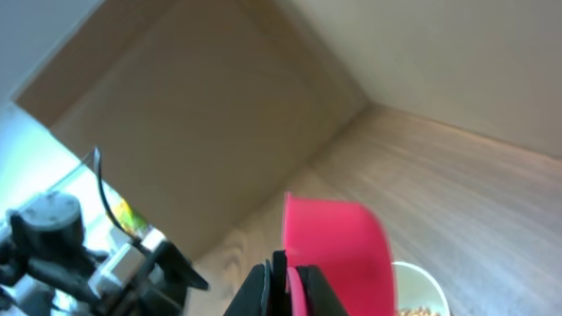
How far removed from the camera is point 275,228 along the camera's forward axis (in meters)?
0.917

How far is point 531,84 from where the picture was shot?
386mm

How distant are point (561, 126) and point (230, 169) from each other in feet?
2.778

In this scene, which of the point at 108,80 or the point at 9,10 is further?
the point at 9,10

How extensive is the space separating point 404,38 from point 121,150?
852 mm

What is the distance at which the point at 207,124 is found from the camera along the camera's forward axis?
1.041 metres

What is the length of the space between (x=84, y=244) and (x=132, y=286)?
83mm

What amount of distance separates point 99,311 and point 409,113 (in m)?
0.741

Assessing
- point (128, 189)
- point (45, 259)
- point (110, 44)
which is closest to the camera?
point (45, 259)

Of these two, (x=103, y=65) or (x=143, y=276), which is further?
(x=103, y=65)

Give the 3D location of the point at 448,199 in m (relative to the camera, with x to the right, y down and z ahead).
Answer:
(0.268, 0.067, 0.545)

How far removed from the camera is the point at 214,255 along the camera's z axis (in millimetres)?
1086

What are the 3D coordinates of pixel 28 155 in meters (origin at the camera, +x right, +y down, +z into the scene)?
(-1.600, -0.017, 2.191)

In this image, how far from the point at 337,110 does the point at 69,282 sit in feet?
2.763

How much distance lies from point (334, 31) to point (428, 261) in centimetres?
58.3

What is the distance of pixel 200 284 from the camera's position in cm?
44.7

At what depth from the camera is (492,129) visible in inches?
21.66

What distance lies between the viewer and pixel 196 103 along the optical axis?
1.020 m

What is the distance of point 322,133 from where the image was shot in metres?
1.084

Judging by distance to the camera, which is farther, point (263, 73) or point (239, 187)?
point (239, 187)

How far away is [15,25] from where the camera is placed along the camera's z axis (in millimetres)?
1938

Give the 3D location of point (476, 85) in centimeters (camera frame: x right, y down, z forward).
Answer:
(28.2, -10.5, 48.6)

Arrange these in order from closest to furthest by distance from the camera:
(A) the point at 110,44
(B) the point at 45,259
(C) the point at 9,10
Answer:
(B) the point at 45,259, (A) the point at 110,44, (C) the point at 9,10
